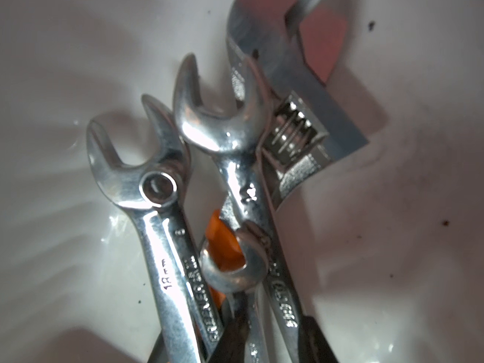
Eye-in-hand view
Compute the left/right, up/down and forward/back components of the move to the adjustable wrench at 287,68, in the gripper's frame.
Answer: 0.5 cm right, then 8.5 cm up, then 2.2 cm forward
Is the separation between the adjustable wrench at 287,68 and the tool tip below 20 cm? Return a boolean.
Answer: true
